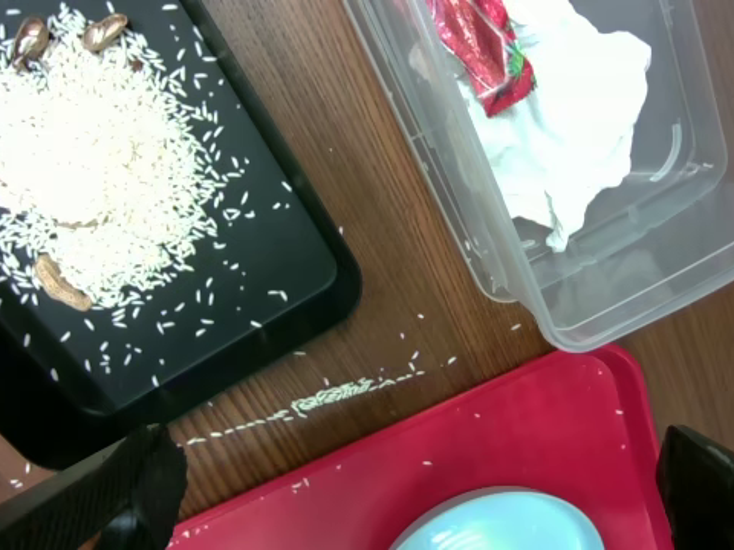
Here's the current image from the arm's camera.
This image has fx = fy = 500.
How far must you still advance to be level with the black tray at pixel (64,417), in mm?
135 mm.
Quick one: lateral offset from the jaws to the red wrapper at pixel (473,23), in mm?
26 mm right.
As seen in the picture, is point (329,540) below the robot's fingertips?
Yes.
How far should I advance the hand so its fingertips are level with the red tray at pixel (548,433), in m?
0.197 m.
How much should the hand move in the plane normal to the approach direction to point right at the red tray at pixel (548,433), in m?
0.091 m right, then 0.184 m down.
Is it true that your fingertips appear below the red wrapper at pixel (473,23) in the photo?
Yes.
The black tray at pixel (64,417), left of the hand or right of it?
Left.
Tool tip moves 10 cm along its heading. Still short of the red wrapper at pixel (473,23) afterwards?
Yes.
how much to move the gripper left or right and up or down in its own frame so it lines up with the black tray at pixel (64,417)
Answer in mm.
194 mm left, then 115 mm down.
